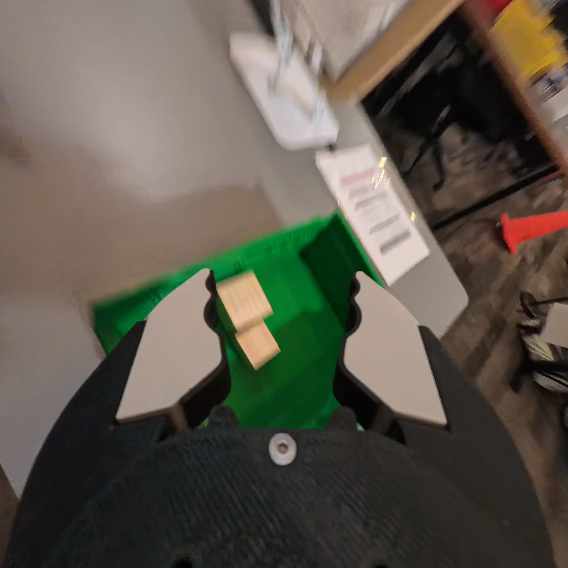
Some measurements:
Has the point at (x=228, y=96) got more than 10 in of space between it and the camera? yes
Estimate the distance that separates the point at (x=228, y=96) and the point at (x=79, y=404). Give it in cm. 51 cm
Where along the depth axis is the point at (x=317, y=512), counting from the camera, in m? 0.04 m
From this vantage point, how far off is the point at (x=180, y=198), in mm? 332 mm
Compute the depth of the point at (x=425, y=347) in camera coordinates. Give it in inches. 3 in
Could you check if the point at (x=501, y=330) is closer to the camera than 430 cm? yes
